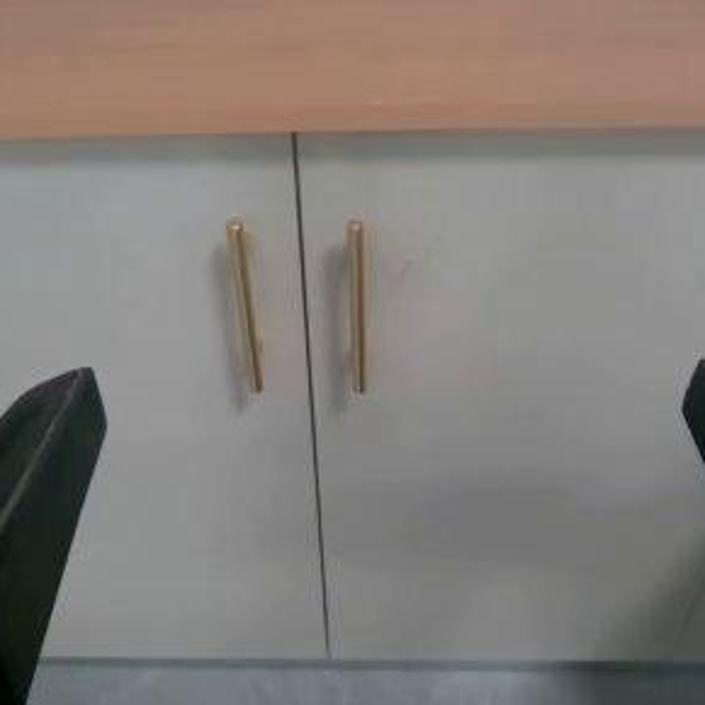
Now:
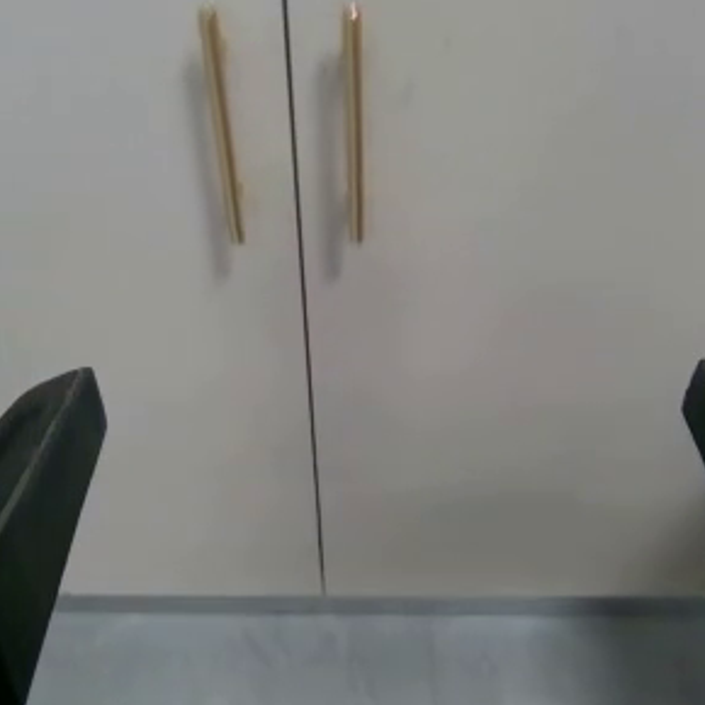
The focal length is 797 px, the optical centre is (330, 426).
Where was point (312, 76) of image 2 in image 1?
[322, 261]
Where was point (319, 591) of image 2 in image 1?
[324, 654]
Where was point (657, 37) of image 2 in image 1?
[615, 234]
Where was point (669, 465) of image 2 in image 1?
[639, 554]
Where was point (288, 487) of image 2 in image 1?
[297, 570]
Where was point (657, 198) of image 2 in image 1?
[620, 350]
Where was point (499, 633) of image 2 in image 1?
[489, 686]
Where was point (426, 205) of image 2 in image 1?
[420, 355]
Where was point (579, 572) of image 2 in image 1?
[561, 639]
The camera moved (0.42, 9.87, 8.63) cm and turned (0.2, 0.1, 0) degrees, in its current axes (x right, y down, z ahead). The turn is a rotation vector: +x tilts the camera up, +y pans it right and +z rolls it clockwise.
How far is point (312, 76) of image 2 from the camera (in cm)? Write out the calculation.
Match in image 1: (322, 261)
Lens distortion: small
With the camera's turn undone = (322, 261) rotated by (-0.2, -0.1, 0) degrees = (321, 264)
Parallax in y = 264 - 76 = 188 px
Pixels from centre = 264 - 426 = -162 px
Depth = (focal length × move down - pixels from centre × move ahead) / parallax = (797 × 9.87 - (-162) × 8.63) / 188 = (7866.39 - (-1398.06)) / 188 = 9264.45 / 188 = 49.3 cm
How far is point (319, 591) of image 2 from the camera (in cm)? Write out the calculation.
Match in image 1: (324, 654)
Lens distortion: small
With the camera's turn undone = (324, 654) rotated by (-0.2, -0.1, 0) degrees = (323, 657)
Parallax in y = 657 - 591 = 66 px
Pixels from centre = 657 - 426 = 231 px
Depth = (focal length × move down - pixels from centre × move ahead) / parallax = (797 × 9.87 - 231 × 8.63) / 66 = (7866.39 - 1993.53) / 66 = 5872.86 / 66 = 89.0 cm
